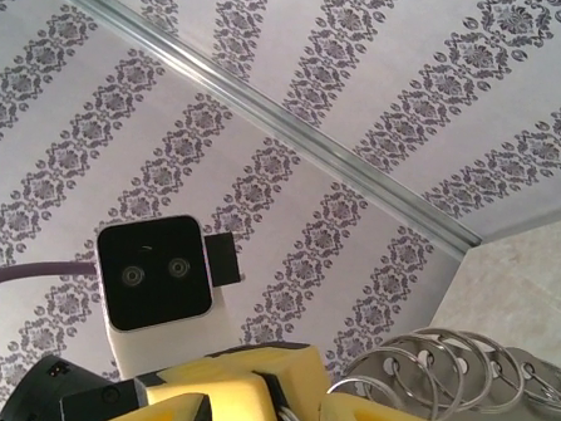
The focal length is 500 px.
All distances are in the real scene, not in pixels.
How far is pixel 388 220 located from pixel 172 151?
37.4 cm

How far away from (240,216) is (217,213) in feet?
0.120

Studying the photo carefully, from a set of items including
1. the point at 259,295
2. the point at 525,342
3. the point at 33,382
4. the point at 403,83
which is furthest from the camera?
the point at 259,295

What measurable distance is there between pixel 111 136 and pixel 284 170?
285 millimetres

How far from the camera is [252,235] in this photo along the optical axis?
0.788 metres

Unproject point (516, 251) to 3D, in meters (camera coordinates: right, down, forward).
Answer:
(0.303, 0.054, 0.641)

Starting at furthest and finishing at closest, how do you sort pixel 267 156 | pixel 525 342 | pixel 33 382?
pixel 267 156 → pixel 525 342 → pixel 33 382

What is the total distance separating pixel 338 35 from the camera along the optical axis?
603mm

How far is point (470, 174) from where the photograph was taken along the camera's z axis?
0.690 metres

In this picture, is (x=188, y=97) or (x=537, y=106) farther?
(x=188, y=97)

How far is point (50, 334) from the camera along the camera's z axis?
699 mm

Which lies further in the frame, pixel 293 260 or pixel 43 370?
pixel 293 260

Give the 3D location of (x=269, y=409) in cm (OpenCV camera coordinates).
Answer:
(-0.3, 4.4, 10.7)

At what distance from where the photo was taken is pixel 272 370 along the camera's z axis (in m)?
0.114

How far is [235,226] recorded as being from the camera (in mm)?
786

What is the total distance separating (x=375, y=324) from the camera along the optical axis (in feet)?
2.577

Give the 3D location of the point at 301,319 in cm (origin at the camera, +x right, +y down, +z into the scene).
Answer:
(3.3, 17.1, 76.8)

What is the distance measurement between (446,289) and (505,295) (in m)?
0.214

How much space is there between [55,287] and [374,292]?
1.617 feet

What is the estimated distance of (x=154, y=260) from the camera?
0.191 m

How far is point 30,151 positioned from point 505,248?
0.714 m

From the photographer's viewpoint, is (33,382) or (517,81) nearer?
(33,382)

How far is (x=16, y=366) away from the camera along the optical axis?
2.235 feet
